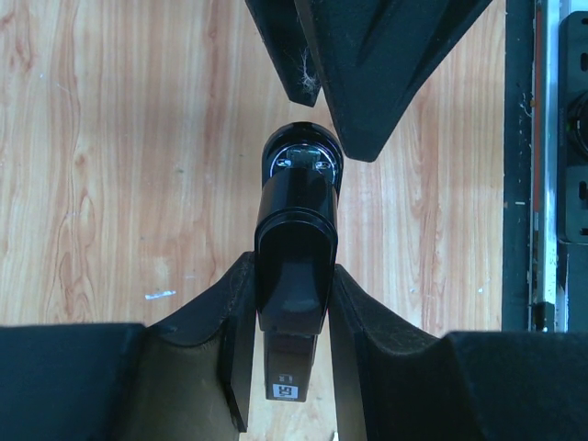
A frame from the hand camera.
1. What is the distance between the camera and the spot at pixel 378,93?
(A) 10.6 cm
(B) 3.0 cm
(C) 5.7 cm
(A) 10.6 cm
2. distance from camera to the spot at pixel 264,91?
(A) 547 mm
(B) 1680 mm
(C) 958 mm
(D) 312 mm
(D) 312 mm
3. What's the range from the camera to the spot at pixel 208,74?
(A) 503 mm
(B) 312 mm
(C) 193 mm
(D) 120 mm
(B) 312 mm
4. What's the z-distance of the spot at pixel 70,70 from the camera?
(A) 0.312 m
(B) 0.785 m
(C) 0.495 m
(A) 0.312 m
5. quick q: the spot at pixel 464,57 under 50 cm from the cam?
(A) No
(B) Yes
(B) Yes
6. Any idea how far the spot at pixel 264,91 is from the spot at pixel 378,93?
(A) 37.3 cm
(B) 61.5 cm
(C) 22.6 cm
(C) 22.6 cm
